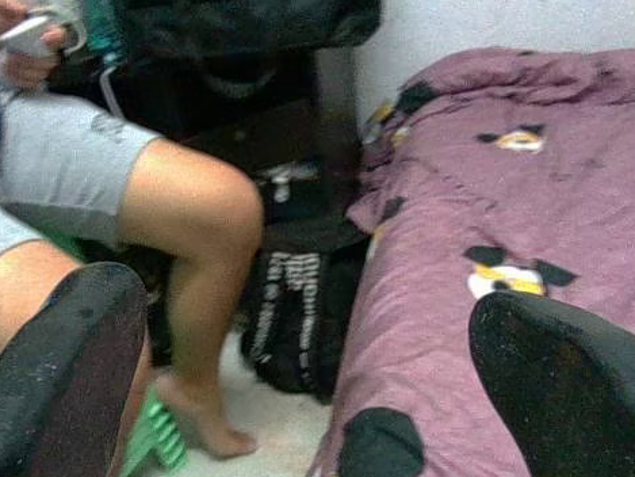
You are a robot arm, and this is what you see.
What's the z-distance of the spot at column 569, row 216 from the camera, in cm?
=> 78.8 cm
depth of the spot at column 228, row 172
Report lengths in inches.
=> 28.6 in
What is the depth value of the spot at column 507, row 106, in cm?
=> 119.8 cm
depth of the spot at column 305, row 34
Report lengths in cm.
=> 92.4 cm
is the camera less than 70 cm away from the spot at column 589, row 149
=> no
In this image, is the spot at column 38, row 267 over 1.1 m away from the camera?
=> no
